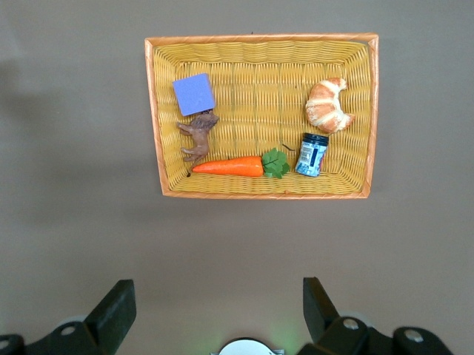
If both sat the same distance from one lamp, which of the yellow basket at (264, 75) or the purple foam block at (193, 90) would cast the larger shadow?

the yellow basket

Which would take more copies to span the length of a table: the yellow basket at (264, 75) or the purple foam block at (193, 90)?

the purple foam block

